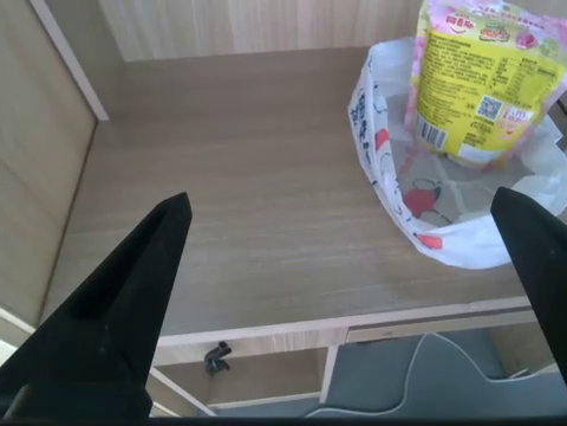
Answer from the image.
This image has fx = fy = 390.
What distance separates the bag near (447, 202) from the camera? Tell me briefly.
Looks like 47.0 centimetres.

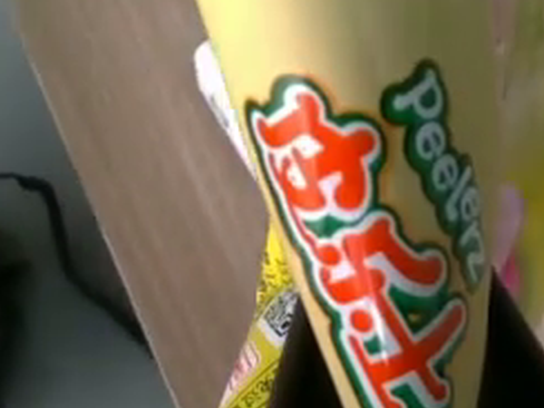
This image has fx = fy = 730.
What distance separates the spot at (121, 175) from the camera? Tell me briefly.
Looks like 40.5 centimetres.

